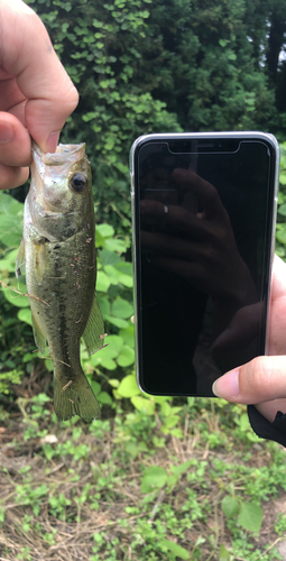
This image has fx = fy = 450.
I need the width of the smartphone located at (202,254). Measure in cm. Just the number. 7.9
How far should the jaws open to grab the phone case? Measure in cm. Just the number. 8.5
Tell me the distance between the camera and the smartphone located at (202,254). Measure in cm. Just the number. 25.9
Please work out how wide the largemouth bass is. Measure in cm. Just the number. 4.0
What's the depth to the largemouth bass? Measure in cm. Just the number. 22.9
At what distance from the camera does the phone case appear? Measure in cm. Just the number. 24.5
Quick question, how long is the largemouth bass? Measure in cm. Just the number. 14.0
